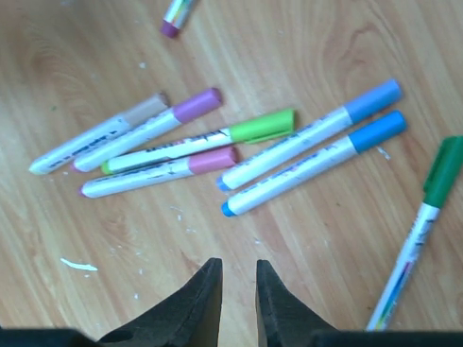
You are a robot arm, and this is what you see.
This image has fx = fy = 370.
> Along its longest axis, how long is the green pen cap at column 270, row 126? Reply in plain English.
The longest side of the green pen cap at column 270, row 126 is approximately 4.0 cm.
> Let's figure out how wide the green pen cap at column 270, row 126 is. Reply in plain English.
Width-wise, the green pen cap at column 270, row 126 comes in at 1.4 cm.
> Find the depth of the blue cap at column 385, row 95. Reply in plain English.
The estimated depth of the blue cap at column 385, row 95 from the camera is 20.6 cm.
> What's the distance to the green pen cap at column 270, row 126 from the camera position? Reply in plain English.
In this image, the depth of the green pen cap at column 270, row 126 is roughly 22.5 cm.
